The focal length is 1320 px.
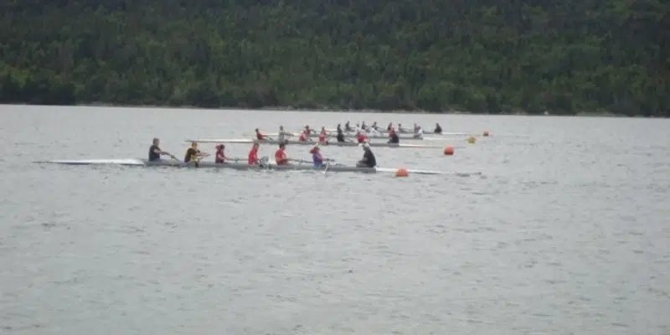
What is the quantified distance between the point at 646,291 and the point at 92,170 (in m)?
29.8

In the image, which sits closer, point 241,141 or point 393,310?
point 393,310

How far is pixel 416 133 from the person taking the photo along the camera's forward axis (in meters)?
78.1

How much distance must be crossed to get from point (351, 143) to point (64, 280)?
4379cm

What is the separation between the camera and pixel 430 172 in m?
52.1

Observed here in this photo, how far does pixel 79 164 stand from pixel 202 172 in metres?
5.70

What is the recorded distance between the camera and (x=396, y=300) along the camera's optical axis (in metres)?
24.6

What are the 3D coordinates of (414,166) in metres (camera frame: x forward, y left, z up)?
(60.72, -3.63, 0.06)

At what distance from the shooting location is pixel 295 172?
52125 mm

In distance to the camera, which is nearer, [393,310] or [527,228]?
[393,310]

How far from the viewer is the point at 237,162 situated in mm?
49906

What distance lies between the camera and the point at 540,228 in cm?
3656

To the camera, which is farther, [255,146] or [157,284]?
[255,146]

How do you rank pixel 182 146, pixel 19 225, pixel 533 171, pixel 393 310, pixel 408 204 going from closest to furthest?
pixel 393 310 < pixel 19 225 < pixel 408 204 < pixel 533 171 < pixel 182 146

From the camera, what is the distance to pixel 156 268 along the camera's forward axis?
27219mm

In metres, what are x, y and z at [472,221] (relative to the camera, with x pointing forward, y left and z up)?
(37.84, -3.94, -1.55)

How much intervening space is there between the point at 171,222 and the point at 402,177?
1715 centimetres

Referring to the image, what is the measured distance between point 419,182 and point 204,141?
24.8 metres

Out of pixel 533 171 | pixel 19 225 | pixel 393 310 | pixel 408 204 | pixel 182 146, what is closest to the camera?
pixel 393 310

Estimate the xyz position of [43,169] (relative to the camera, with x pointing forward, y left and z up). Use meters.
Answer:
(52.66, 11.59, -0.08)

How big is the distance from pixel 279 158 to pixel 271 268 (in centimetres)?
2135

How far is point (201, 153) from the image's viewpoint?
49.3m

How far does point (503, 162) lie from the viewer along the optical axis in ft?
217
